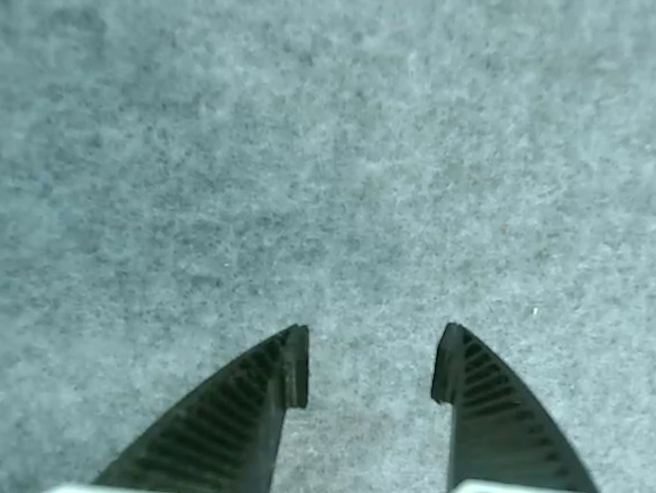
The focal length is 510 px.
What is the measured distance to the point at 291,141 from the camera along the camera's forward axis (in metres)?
0.135

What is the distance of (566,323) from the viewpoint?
5.62 inches

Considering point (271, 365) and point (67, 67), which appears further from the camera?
point (67, 67)

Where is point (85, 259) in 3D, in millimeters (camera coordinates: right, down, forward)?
(-66, 4, 142)

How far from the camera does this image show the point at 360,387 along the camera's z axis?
5.78 inches

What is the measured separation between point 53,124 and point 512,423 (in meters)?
0.130

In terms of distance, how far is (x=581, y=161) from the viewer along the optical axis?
0.135 m

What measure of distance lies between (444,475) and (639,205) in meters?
0.094

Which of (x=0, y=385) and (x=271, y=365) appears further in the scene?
(x=0, y=385)

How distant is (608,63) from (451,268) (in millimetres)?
66

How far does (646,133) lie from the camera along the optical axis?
13.3 cm

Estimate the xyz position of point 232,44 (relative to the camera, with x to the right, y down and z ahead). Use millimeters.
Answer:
(-24, -51, 131)

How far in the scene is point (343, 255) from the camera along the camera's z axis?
14.0 centimetres

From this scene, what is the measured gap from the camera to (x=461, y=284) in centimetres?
14.1

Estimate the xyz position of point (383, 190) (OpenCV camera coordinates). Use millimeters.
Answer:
(15, -15, 137)

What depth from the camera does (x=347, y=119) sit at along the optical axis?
13.4 cm

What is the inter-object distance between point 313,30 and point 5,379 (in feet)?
0.424

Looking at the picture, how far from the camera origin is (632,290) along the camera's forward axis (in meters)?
0.141

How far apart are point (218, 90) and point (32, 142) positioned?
51 millimetres

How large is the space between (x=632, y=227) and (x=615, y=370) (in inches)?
1.64
